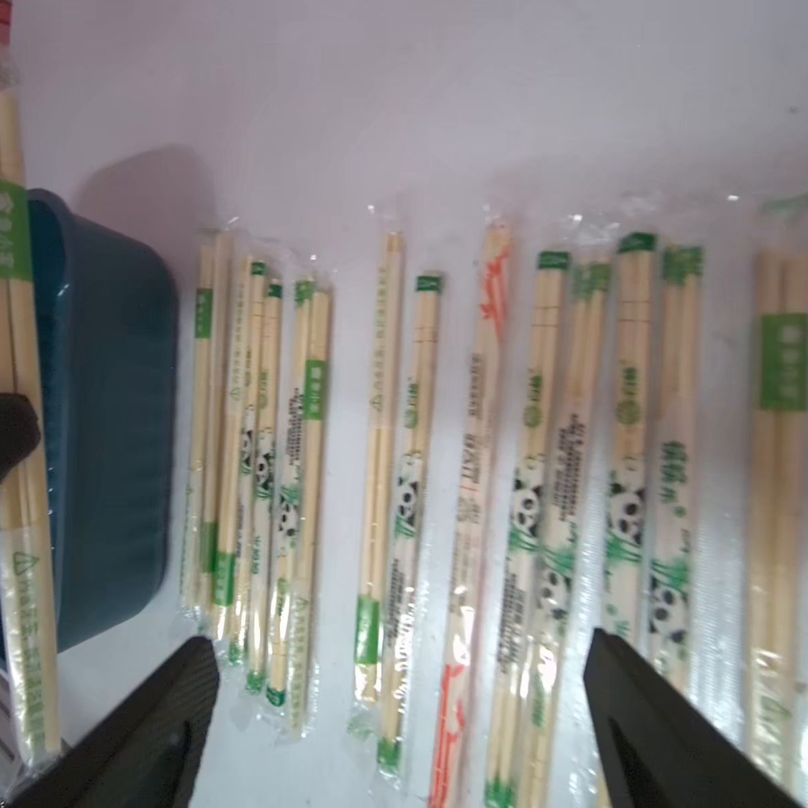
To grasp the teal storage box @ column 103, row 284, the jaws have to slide left.
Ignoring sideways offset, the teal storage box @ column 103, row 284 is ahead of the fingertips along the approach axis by 7 inches.
